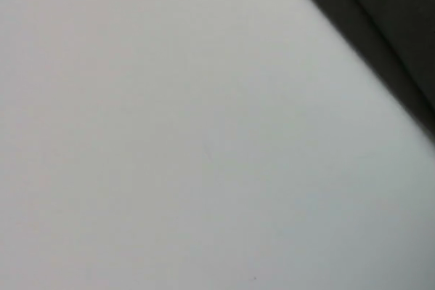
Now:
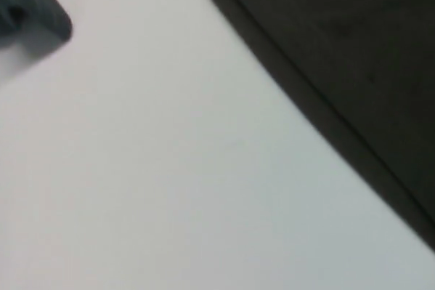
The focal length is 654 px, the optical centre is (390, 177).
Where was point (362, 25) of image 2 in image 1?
out of view
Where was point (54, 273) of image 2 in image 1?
out of view
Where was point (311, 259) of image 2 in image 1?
[233, 99]
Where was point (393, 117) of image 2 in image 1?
out of view
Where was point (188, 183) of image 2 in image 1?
out of view
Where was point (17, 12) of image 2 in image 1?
out of view
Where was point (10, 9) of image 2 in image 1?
out of view
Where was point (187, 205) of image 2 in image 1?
[55, 12]
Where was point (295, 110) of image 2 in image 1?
out of view
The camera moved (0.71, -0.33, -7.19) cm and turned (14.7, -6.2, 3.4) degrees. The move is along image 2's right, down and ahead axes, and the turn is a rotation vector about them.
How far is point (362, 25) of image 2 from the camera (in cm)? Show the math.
Same point in image 1: out of view, so can't triangulate
Depth by eye ≈ 32.4 cm
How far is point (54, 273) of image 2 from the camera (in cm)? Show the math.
Same point in image 1: out of view, so can't triangulate
Depth by eye ≈ 30.1 cm
